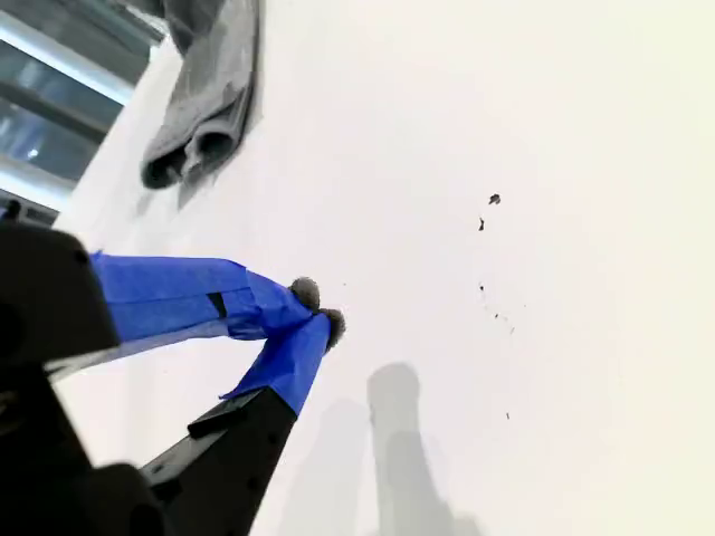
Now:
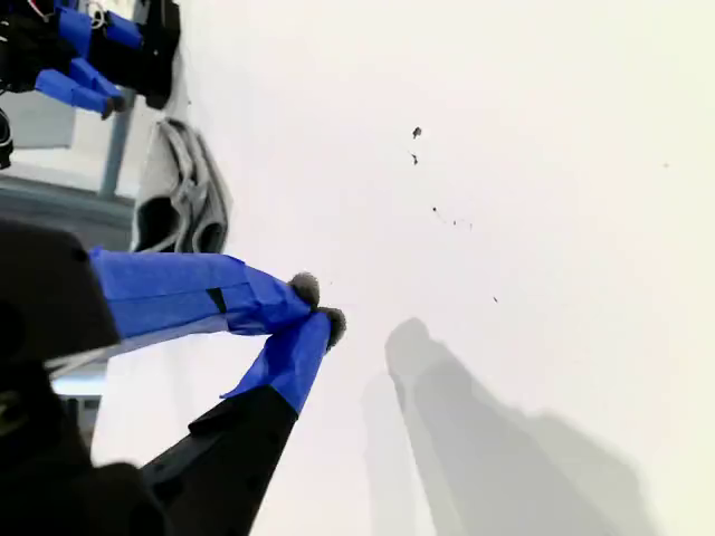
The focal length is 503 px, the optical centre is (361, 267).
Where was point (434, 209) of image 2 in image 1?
[480, 288]
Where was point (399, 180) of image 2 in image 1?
[456, 234]
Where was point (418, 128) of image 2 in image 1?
[497, 195]
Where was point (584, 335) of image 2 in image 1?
[579, 505]
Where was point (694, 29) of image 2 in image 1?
out of view
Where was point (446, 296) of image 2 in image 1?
[459, 378]
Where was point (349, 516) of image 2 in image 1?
[283, 509]
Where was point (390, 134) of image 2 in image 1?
[465, 180]
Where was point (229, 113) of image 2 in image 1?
[295, 28]
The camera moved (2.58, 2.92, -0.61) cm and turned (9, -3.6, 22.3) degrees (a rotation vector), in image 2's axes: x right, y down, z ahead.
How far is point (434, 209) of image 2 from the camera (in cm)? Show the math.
In image 1: (480, 288)
Lens distortion: small
Without the rotation = (480, 288) rotated by (-9, 3.6, -22.3) degrees = (529, 313)
Parallax in y = 313 − 209 = 104 px
Pixels from centre = 313 − 267 = 46 px
Depth = (focal length × move down − pixels from centre × move ahead) ÷ parallax = (503 × 2.92 − 46 × (-0.61)) ÷ 104 = (1468.76 − (-28.06)) ÷ 104 = 1496.82 ÷ 104 = 14.4 cm
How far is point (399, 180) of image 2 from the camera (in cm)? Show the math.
In image 1: (456, 234)
Lens distortion: small
Without the rotation = (456, 234) rotated by (-9, 3.6, -22.3) degrees = (483, 271)
Parallax in y = 271 − 180 = 91 px
Pixels from centre = 271 − 267 = 4 px
Depth = (focal length × move down − pixels from centre × move ahead) ÷ parallax = (503 × 2.92 − 4 × (-0.61)) ÷ 91 = (1468.76 − (-2.44)) ÷ 91 = 1471.2 ÷ 91 = 16.2 cm
